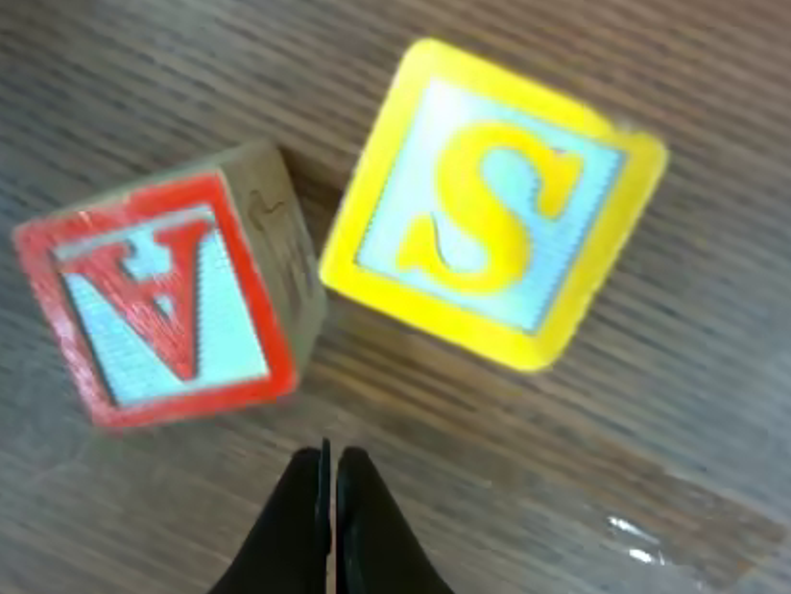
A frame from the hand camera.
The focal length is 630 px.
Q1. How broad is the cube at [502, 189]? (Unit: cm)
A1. 3.0 centimetres wide.

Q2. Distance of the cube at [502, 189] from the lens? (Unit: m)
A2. Maybe 0.068 metres.

